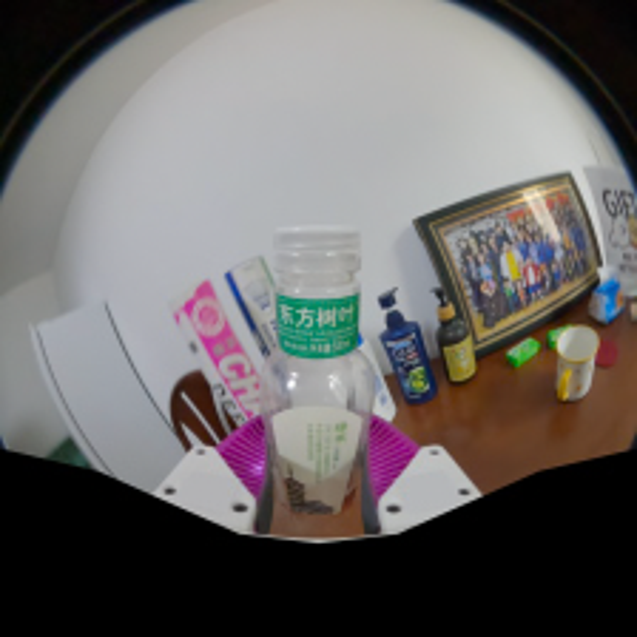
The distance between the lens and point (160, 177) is 638 mm.
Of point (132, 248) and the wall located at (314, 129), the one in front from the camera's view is the wall located at (314, 129).
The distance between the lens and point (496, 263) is 444 mm.
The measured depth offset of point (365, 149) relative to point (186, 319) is 215 mm.
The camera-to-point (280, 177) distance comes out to 556 mm.
